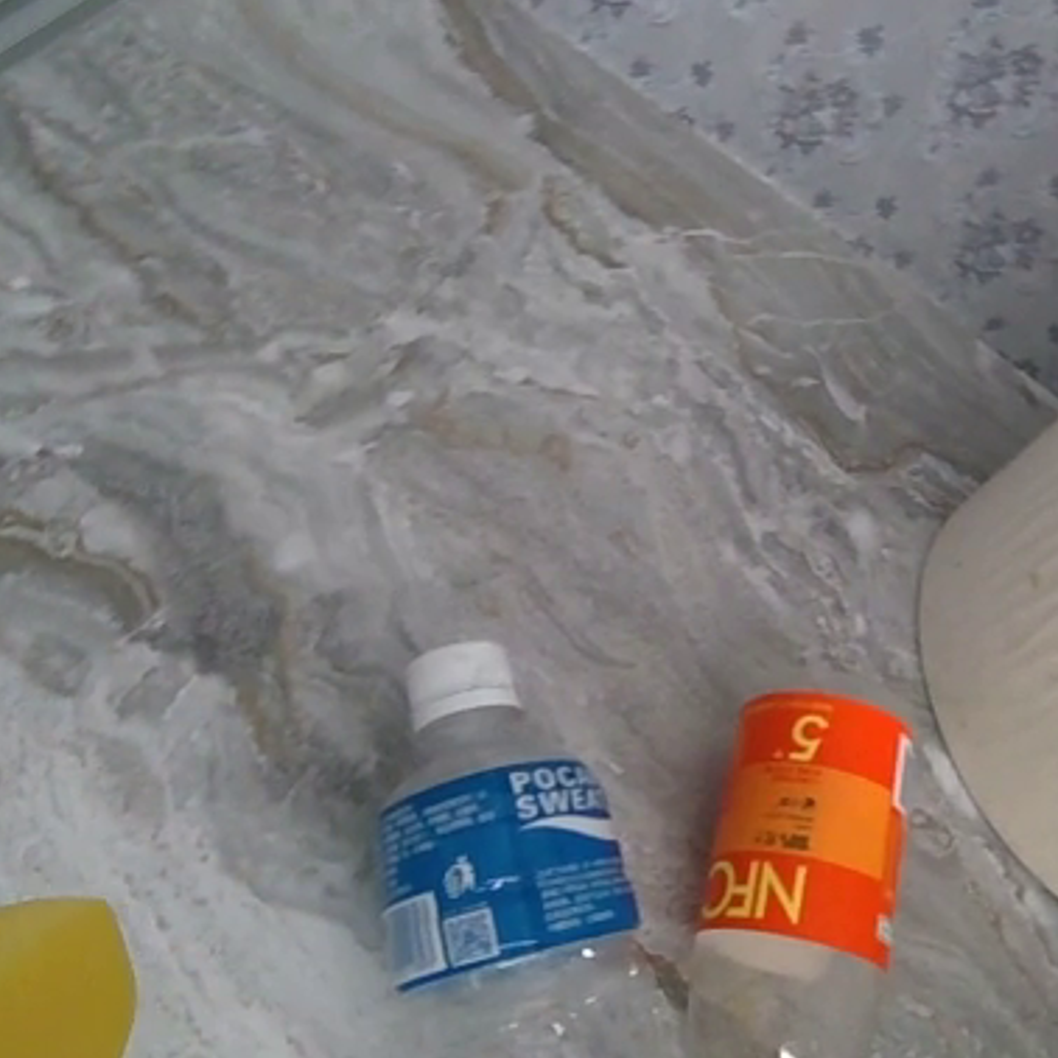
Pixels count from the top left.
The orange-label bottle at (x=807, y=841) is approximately 5.5 centimeters in width.
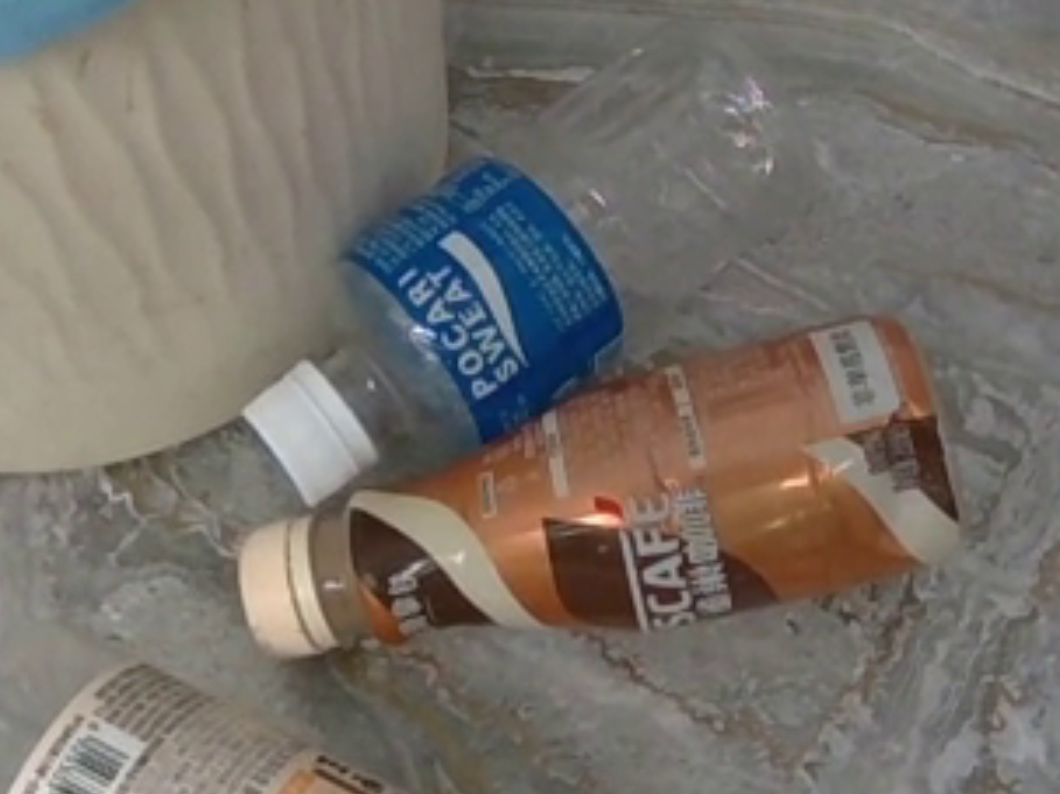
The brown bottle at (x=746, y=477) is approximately 5.1 centimeters in width.
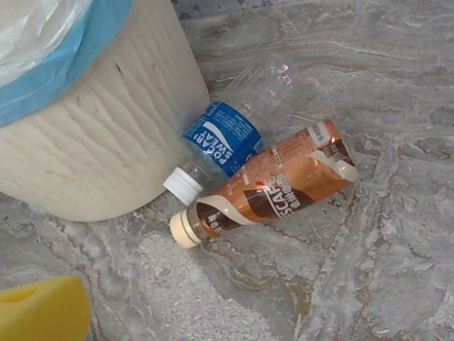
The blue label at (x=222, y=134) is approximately 5.7 centimeters in width.
